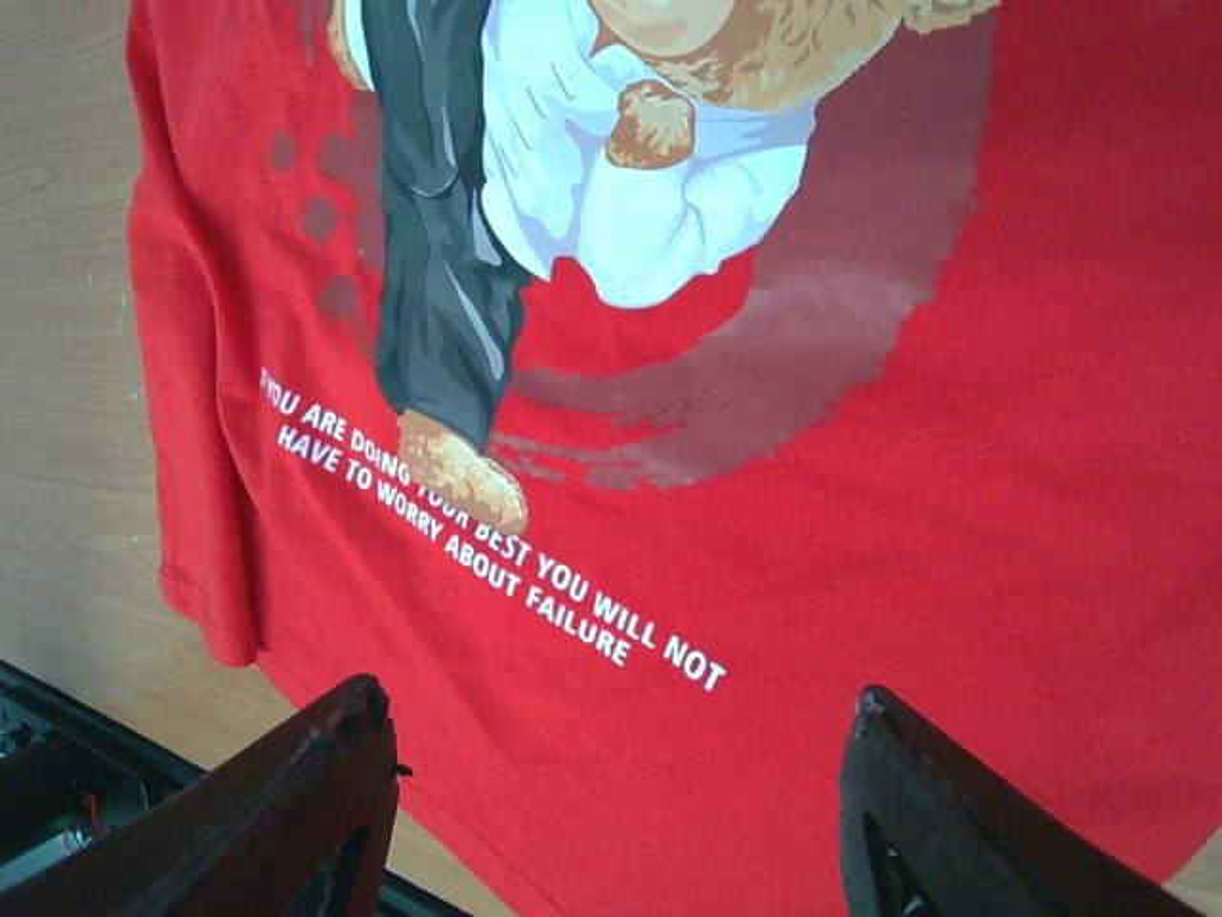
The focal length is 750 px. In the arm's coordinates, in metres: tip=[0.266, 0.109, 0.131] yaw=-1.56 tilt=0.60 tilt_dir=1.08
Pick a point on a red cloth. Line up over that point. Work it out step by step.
Red cloth: pixel (986, 539)
Where the gripper would land: (856, 497)
Gap right in the picture ~ 0.031 m
Gap up in the picture ~ -0.006 m
Picture right, in the arm's axes = (cos(yaw), sin(yaw)) = (cos(-1.56), sin(-1.56)) = (0.011, -1.000)
Picture up, in the arm's axes = (-sin(yaw), cos(yaw)) = (1.000, 0.011)
Move = gap right * picture right + gap up * picture up = 0.031 * (0.011, -1.000) + (-0.006) * (1.000, 0.011) = (-0.006, -0.031) m
Target = tip + move = (0.266, 0.109) + (-0.006, -0.031) = (0.260, 0.078) m
Length of the move = sqrt((-0.006)**2 + (-0.031)**2) = 0.032 m
Lined up to begin with (within 0.02 m)? 0.032 >= 0.02, so no
